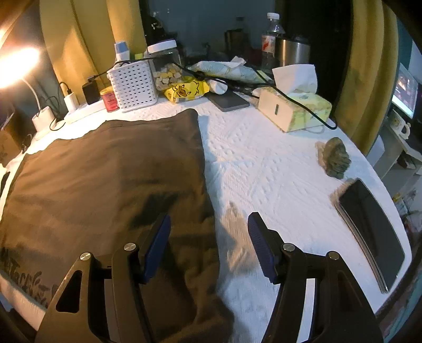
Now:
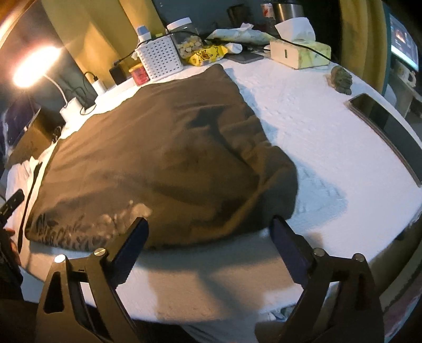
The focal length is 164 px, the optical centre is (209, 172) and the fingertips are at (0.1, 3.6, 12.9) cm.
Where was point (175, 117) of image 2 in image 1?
[121, 198]
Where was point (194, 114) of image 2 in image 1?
[142, 201]
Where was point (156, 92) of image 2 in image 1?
[114, 140]
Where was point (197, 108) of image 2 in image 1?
[147, 190]
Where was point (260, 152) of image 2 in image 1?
[202, 288]
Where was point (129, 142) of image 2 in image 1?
[76, 209]
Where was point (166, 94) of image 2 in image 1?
[122, 150]
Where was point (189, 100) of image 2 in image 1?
[142, 170]
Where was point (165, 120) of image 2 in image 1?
[111, 200]
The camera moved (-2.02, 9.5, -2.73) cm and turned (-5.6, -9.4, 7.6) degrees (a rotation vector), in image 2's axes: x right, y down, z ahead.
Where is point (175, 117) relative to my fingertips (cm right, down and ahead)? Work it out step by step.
Match in image 1: (121, 198)
Lens distortion: too large to triangulate
Depth ≈ 20.3 cm
Right of the camera ≈ -4.4 cm
Down from the camera ≈ -7.1 cm
Offset = (right, down, depth) - fingertips = (-4.4, -7.1, 20.3) - (0.1, 3.6, 12.9) = (-4.5, -10.7, 7.4) cm
Is that point where the fingertips would close? no
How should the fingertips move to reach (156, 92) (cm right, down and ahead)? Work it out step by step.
Match in image 1: (114, 140)
Lens distortion: too large to triangulate
Depth ≈ 27.3 cm
Right of the camera ≈ -10.0 cm
Down from the camera ≈ -15.2 cm
Offset = (right, down, depth) - fingertips = (-10.0, -15.2, 27.3) - (0.1, 3.6, 12.9) = (-10.1, -18.8, 14.4) cm
Is that point where the fingertips would close? no
